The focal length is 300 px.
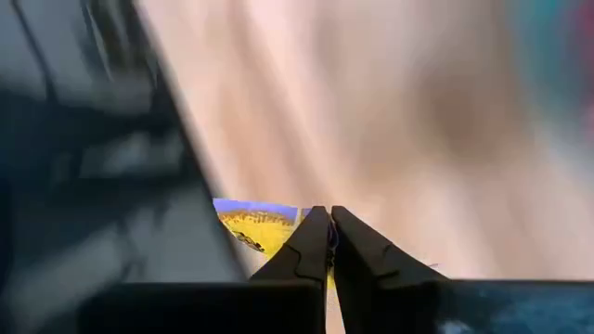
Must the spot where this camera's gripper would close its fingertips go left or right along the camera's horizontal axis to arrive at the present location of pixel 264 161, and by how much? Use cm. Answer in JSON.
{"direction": "left", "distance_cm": 4.0}

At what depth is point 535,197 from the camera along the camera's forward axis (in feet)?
0.598

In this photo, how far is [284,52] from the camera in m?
0.230

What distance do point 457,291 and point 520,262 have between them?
0.663ft

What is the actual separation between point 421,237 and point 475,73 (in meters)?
0.112

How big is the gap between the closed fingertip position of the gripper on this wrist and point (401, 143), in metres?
0.120

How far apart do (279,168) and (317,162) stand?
33 millimetres

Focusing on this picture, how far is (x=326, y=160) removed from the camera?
0.231 meters

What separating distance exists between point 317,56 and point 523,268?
19.7cm

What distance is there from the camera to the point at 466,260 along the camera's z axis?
7.94 inches

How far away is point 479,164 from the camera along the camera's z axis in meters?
0.191

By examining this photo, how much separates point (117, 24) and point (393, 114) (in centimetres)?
27.6

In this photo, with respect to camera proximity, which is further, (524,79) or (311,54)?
(311,54)

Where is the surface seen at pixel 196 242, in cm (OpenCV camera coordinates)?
(-10.2, 7.3, 29.5)

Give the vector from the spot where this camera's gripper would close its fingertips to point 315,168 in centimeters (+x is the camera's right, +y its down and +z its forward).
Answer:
(0.1, -1.8, 12.6)

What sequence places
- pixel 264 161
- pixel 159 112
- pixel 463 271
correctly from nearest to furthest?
pixel 463 271
pixel 264 161
pixel 159 112

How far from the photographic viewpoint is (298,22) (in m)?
0.222

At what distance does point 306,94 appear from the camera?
0.228 metres

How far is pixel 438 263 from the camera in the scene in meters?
0.208

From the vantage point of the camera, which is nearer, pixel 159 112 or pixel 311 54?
pixel 311 54

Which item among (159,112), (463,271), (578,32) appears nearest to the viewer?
(578,32)

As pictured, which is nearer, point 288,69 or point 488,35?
point 488,35

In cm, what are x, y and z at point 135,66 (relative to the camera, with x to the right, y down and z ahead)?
(-16.0, -9.9, 29.0)

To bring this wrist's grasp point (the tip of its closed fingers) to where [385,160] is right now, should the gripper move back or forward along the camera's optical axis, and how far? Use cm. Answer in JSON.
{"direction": "forward", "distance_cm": 10.5}

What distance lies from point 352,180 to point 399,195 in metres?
0.035

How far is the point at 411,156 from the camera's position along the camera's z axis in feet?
0.677

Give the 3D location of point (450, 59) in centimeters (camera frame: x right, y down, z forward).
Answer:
(9.4, -6.8, 18.8)
